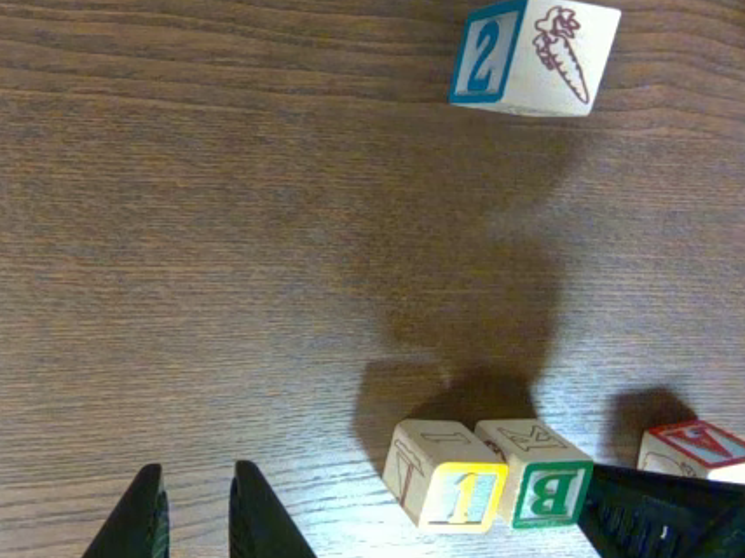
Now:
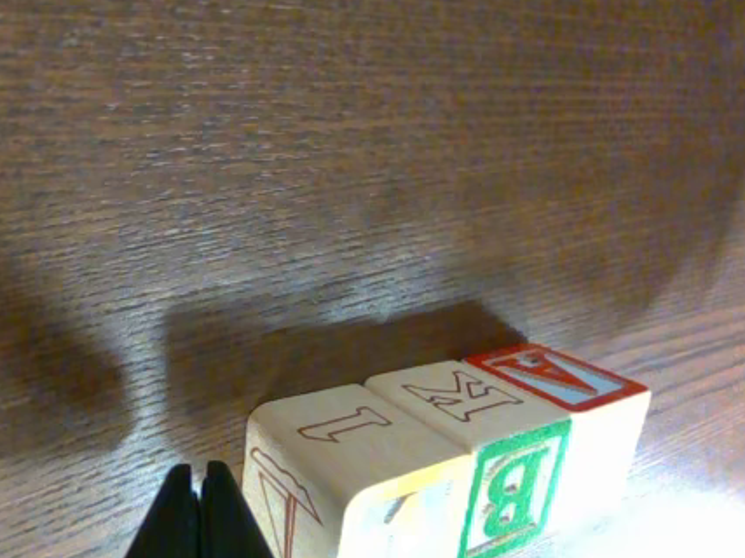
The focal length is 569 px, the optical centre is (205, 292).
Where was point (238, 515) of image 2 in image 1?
on the gripper
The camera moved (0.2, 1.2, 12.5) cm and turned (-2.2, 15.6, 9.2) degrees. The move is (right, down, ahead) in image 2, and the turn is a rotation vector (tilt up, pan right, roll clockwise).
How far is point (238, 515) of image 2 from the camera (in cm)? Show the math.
Same point in image 1: it moves with the camera, so can't triangulate
Depth ≈ 7.4 cm
